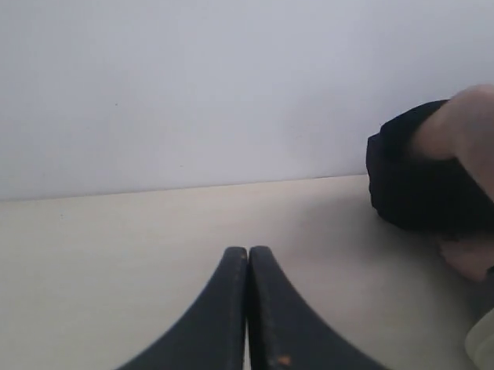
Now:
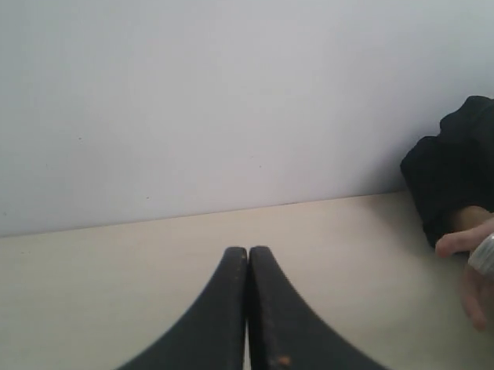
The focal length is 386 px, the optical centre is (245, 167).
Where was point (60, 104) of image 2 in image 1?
[96, 69]
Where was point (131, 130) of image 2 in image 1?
[166, 97]
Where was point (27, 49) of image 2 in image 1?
[63, 12]
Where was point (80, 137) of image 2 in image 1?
[115, 103]
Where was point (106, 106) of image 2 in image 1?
[141, 72]
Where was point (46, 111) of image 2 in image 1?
[83, 76]
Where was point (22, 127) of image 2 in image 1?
[59, 92]
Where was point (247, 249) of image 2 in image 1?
on the gripper
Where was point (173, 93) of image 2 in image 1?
[209, 60]
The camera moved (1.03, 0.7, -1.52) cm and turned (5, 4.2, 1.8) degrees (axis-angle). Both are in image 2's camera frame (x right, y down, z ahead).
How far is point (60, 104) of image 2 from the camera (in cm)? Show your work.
In image 1: (96, 69)
Lens distortion: small
With the camera's turn undone = (96, 69) rotated by (-5, -4.2, -1.8) degrees = (63, 107)
Parallax in x = 63 − 60 = 3 px, too small to triangulate
Depth ≈ 62.4 cm
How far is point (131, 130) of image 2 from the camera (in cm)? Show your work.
In image 1: (166, 97)
Lens distortion: small
With the camera's turn undone = (166, 97) rotated by (-5, -4.2, -1.8) degrees = (135, 133)
Parallax in x = 135 − 131 = 4 px, too small to triangulate
Depth ≈ 65.2 cm
